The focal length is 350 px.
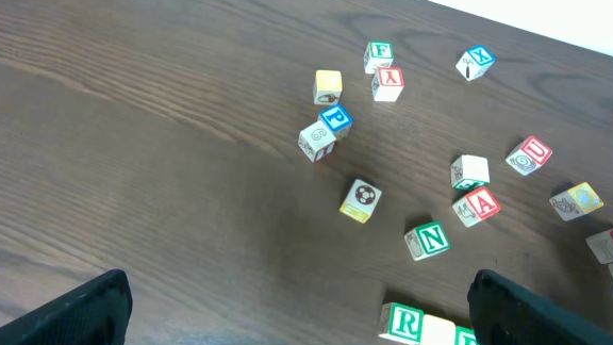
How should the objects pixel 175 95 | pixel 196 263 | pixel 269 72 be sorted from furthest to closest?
pixel 269 72 → pixel 175 95 → pixel 196 263

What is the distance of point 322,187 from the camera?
0.390 metres

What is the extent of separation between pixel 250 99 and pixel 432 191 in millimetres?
245

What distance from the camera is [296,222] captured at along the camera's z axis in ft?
1.213

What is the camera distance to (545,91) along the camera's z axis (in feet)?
1.617

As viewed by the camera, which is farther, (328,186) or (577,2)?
(577,2)

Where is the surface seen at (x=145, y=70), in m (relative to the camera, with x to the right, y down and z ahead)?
(-0.205, -0.129, 0.430)

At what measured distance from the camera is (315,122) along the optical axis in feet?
1.273

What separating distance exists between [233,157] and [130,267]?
0.154 metres

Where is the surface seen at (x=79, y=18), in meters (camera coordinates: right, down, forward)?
(-0.309, -0.209, 0.454)

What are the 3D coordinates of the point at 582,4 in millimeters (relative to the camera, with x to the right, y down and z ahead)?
(390, -238, 492)

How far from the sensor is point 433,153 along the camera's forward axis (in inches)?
16.80

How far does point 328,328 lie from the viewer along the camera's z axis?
0.330 metres

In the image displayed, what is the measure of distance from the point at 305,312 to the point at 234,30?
0.375 meters

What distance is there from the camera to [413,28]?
1.694 ft

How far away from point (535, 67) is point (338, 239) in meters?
0.403

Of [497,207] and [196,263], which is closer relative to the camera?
[196,263]

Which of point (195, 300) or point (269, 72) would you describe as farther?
point (269, 72)

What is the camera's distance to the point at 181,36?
0.461 meters

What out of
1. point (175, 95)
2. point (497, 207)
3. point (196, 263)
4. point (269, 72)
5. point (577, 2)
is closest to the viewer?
point (196, 263)

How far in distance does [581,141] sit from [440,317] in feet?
1.044

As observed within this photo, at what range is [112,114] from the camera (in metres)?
0.399
